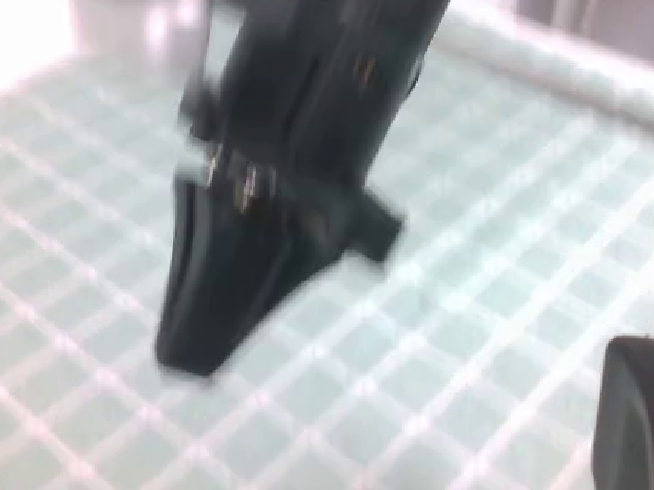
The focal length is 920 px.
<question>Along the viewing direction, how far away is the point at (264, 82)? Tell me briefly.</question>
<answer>Seen from the camera, the point at (264, 82) lies at a depth of 27.8 cm.</answer>
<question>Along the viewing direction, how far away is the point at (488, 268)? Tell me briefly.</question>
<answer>Seen from the camera, the point at (488, 268) lies at a depth of 55.2 cm.</answer>
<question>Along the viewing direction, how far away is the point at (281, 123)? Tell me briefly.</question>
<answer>Seen from the camera, the point at (281, 123) lies at a depth of 28.5 cm.</answer>
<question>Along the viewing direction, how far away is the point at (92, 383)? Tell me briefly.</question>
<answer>Seen from the camera, the point at (92, 383) lies at a depth of 49.2 cm.</answer>
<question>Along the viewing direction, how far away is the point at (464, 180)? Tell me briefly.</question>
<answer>Seen from the camera, the point at (464, 180) lies at a depth of 61.0 cm.</answer>
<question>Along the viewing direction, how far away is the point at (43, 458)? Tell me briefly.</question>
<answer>Seen from the camera, the point at (43, 458) lies at a depth of 46.0 cm.</answer>
